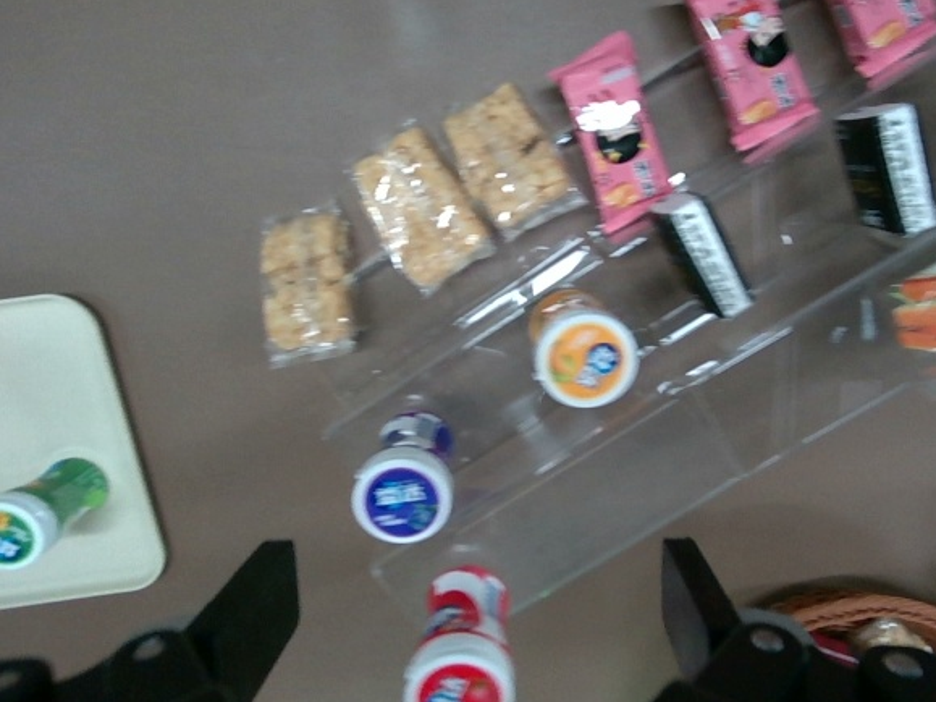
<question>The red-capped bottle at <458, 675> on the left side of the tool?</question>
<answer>Yes.</answer>
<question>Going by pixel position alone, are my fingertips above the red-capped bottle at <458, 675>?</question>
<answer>Yes.</answer>
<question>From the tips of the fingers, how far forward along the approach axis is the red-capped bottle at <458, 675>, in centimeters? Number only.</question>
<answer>14.4</answer>
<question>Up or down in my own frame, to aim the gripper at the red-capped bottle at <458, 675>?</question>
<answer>down</answer>
